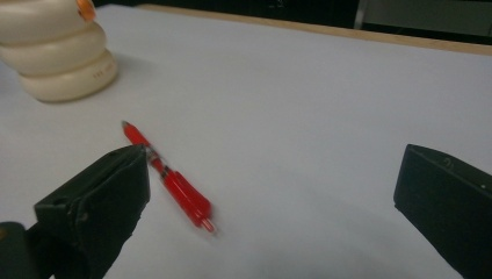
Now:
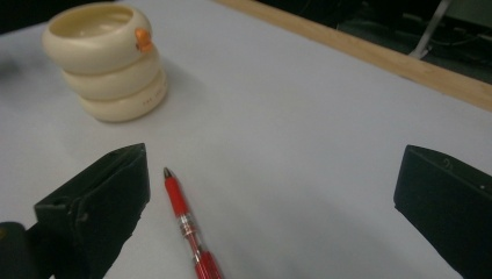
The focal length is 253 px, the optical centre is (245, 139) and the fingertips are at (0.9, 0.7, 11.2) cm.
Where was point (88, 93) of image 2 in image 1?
[25, 67]
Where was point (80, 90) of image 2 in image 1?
[16, 64]
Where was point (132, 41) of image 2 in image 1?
[73, 7]
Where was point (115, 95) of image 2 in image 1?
[59, 68]
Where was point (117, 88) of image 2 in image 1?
[61, 59]
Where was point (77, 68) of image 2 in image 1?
[12, 36]
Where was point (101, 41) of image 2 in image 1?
[37, 6]
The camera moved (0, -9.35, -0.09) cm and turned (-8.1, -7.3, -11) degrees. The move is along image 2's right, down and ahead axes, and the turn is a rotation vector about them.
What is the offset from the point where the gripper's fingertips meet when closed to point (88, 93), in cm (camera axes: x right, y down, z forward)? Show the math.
Match in image 1: (25, 67)
Lens distortion: small
With the camera's turn undone = (25, 67) rotated by (8.1, 7.3, 11) degrees = (85, -2)
Shift in y = -2 - 93 = -95 px
Pixels from centre = -2 - 139 = -141 px
Depth = (focal length · move down - pixels from centre · move ahead) / shift = (253 · (-9.35) - (-141) · (-0.09)) / (-95) = (-2365.55 - 12.69) / (-95) = -2378.24 / (-95) = 25.0 cm
Right of the camera = (x - centre x) · depth / focal length = (88 - 245) · 25.0 / 253 = -15.5 cm
Down from the camera = (y - centre y) · depth / focal length = (93 - 139) · 25.0 / 253 = -4.5 cm
From the fingertips = (right, down, depth) - fingertips = (-15.5, -4.5, 25.0) - (0.9, 0.7, 11.2) = (-16.4, -5.2, 13.8) cm
Would the fingertips close on that exact spot? no
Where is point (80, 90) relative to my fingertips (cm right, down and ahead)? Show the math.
Match in image 1: (16, 64)
Lens distortion: small
With the camera's turn undone = (16, 64) rotated by (8.1, 7.3, 11) degrees = (77, -6)
Shift in y = -6 - 90 = -96 px
Pixels from centre = -6 - 139 = -145 px
Depth = (focal length · move down - pixels from centre · move ahead) / shift = (253 · (-9.35) - (-145) · (-0.09)) / (-96) = (-2365.55 - 13.05) / (-96) = -2378.6 / (-96) = 24.8 cm
Right of the camera ≈ -16.3 cm
Down from the camera ≈ -4.9 cm
From the fingertips = (right, down, depth) - fingertips = (-16.3, -4.9, 24.8) - (0.9, 0.7, 11.2) = (-17.2, -5.6, 13.6) cm
Would the fingertips close on that exact spot? no
